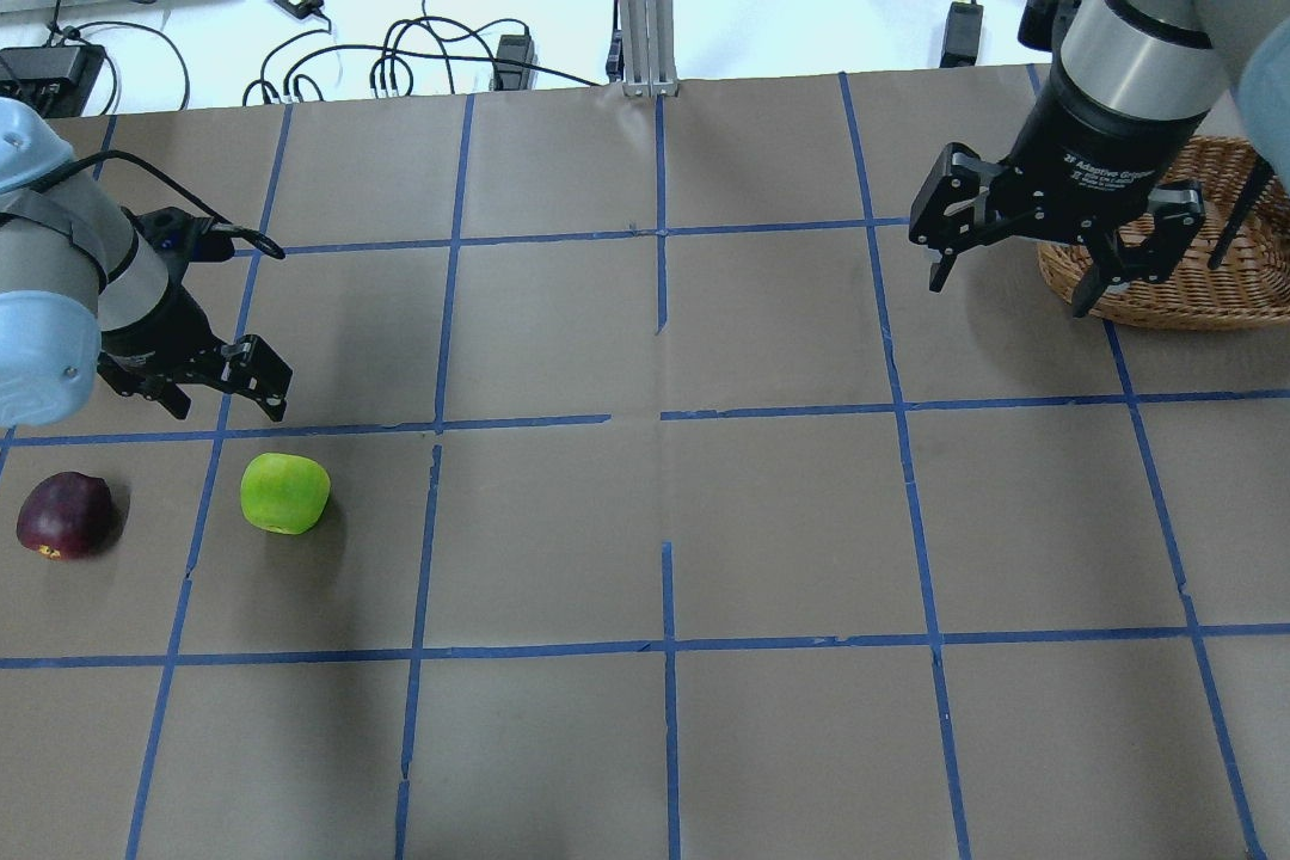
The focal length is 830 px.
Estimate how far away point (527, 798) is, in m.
0.740
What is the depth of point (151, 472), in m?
0.895
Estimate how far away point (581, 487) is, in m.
0.855
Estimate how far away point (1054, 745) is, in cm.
73.6
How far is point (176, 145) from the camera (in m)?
1.087
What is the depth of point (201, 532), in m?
0.863
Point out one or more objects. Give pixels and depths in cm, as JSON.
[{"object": "aluminium frame post", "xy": [647, 26], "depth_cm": 97.1}]
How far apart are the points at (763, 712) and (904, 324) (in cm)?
43.9
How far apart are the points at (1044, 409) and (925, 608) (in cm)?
25.3
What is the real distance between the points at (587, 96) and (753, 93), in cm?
21.4
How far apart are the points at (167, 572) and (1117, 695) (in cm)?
91.4
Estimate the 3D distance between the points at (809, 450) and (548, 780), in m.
0.404
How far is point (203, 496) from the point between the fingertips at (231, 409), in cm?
16.3
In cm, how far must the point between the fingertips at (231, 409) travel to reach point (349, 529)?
16.9
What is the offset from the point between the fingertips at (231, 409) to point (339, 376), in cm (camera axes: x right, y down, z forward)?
3.7, -4.0, 16.9
